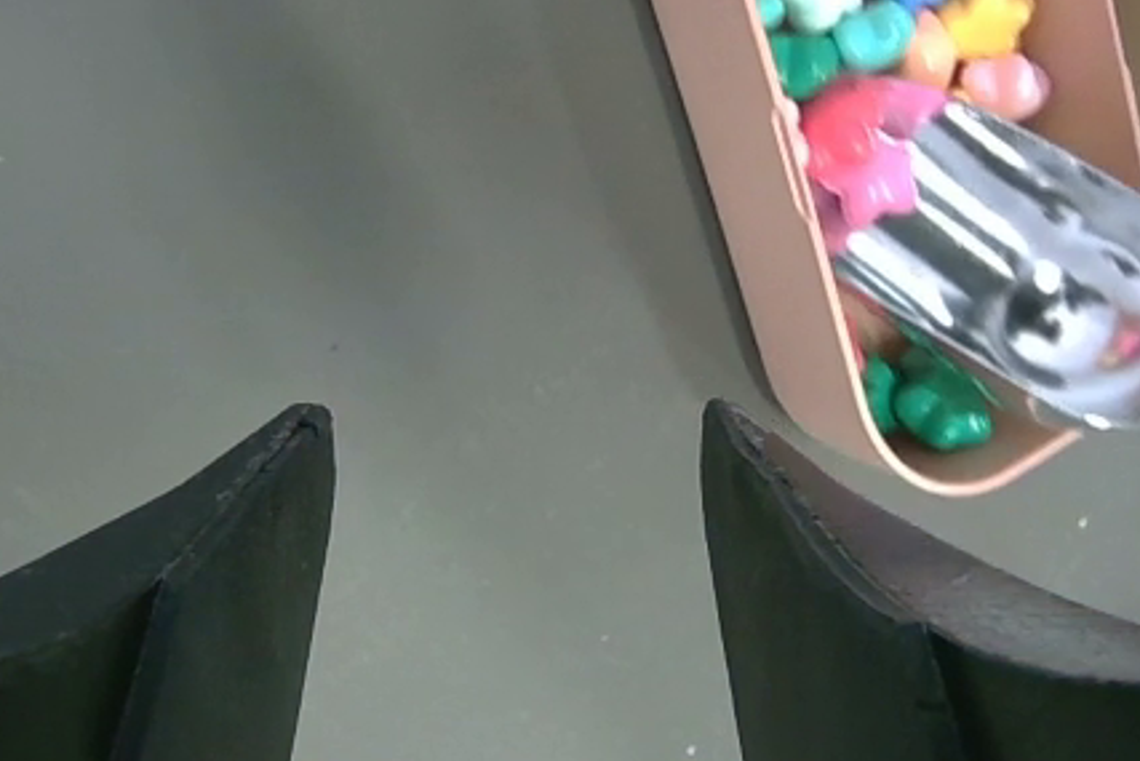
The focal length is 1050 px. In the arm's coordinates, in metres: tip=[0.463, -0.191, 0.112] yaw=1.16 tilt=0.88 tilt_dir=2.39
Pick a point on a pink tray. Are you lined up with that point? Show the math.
Pink tray: pixel (751, 188)
Where the gripper would land if lowered straight down: (368, 359)
Error right in the image: about 0.085 m
Error up in the image: about 0.038 m
Image right, in the arm's axes = (cos(yaw), sin(yaw)) = (cos(1.16), sin(1.16)) = (0.399, 0.917)
Image up, in the arm's axes = (-sin(yaw), cos(yaw)) = (-0.917, 0.399)
Move = error right * image right + error up * image up = 0.085 * (0.399, 0.917) + 0.038 * (-0.917, 0.399) = (-0.001, 0.093) m
New position = tip + move = (0.463, -0.191) + (-0.001, 0.093) = (0.462, -0.098) m
Distance to move = sqrt((-0.001)^2 + 0.093^2) = 0.093 m
Lined up (within 0.02 m)? 0.093 >= 0.02, so no
